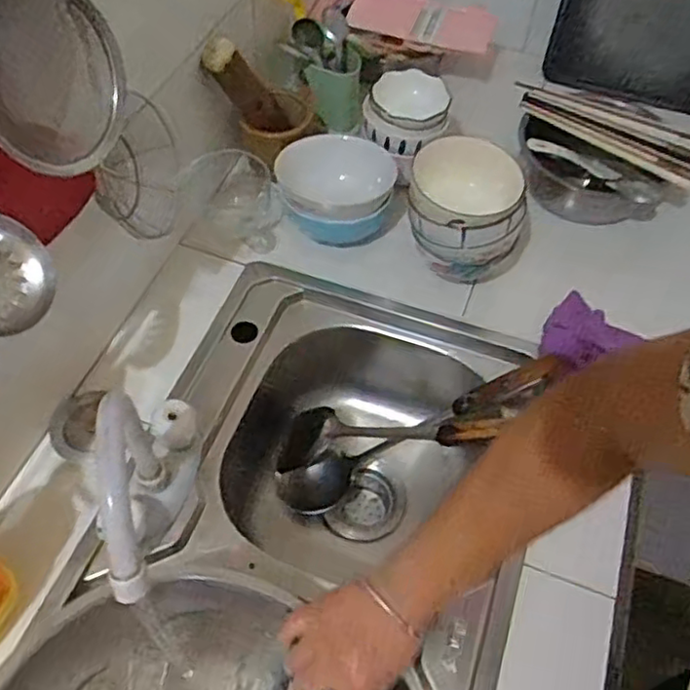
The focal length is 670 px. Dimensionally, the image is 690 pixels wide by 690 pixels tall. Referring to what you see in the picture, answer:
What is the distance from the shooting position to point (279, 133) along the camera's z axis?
84.3 cm

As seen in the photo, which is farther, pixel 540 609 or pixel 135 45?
pixel 135 45

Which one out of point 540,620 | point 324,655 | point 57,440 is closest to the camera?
point 324,655

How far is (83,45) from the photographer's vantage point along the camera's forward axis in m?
0.50

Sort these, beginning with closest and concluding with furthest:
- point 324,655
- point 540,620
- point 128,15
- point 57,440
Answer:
point 324,655, point 540,620, point 57,440, point 128,15

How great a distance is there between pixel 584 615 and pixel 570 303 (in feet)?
1.12

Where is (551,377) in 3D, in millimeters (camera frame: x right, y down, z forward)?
(218, 34, 706)

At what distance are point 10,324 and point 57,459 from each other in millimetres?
223

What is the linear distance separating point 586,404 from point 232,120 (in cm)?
57.6

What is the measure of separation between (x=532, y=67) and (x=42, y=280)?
895mm

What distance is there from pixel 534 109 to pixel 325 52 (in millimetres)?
289

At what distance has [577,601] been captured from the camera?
616mm

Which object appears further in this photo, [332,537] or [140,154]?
[332,537]

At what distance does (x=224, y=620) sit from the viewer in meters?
0.59

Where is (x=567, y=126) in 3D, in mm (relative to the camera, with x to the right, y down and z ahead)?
(288, -283, 860)

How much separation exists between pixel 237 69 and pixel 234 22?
9.1cm

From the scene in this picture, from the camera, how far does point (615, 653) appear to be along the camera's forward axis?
2.000 feet

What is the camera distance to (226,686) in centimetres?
57.5

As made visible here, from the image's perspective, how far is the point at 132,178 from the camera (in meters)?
0.68

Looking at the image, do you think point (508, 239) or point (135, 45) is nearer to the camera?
point (508, 239)

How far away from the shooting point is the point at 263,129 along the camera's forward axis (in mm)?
830

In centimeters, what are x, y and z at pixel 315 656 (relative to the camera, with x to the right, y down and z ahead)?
(-2.3, 24.1, 51.8)

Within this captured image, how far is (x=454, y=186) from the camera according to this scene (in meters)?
0.76
